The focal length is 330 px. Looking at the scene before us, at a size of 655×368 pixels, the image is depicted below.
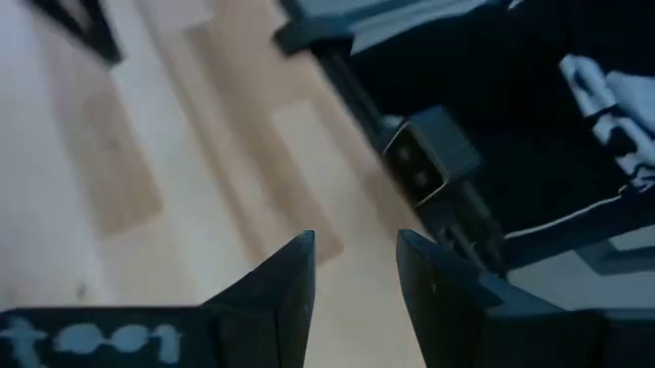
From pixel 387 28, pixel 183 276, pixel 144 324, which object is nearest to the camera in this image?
pixel 144 324

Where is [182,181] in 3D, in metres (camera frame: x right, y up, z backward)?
(-0.094, 0.004, -0.211)

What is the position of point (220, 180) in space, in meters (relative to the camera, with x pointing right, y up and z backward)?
(-0.071, 0.005, -0.215)

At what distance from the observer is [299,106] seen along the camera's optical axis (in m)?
0.243

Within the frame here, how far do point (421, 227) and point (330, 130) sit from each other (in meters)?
0.093

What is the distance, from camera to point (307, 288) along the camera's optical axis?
85mm

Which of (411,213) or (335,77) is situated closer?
(411,213)

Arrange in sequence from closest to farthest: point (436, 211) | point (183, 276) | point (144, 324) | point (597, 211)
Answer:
point (144, 324)
point (183, 276)
point (436, 211)
point (597, 211)

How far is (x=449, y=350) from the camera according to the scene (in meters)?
0.072

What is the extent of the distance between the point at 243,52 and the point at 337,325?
0.680ft

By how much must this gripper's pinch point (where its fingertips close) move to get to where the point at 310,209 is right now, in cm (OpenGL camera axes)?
(-2.3, 0.5, -10.6)

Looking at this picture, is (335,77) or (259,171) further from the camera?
(335,77)

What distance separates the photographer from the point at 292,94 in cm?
24.6

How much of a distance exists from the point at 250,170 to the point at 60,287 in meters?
0.123

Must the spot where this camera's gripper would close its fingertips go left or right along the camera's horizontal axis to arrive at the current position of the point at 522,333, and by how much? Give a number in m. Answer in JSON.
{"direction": "right", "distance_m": 0.019}

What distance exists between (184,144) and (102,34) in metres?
0.081

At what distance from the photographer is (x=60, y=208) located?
19.6 centimetres

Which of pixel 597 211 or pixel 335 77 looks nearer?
pixel 335 77

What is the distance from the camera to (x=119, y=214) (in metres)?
0.199

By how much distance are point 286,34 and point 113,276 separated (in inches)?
8.10

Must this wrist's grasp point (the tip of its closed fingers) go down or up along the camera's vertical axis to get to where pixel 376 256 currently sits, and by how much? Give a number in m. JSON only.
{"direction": "down", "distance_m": 0.024}

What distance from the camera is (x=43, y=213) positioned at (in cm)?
19.4

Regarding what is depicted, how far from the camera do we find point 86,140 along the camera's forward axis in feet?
0.700

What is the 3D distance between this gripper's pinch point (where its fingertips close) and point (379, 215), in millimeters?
113

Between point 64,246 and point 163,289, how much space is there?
0.063 m

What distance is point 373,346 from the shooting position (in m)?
0.190

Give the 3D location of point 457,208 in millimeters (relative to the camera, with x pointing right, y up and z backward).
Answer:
(76, -12, -195)
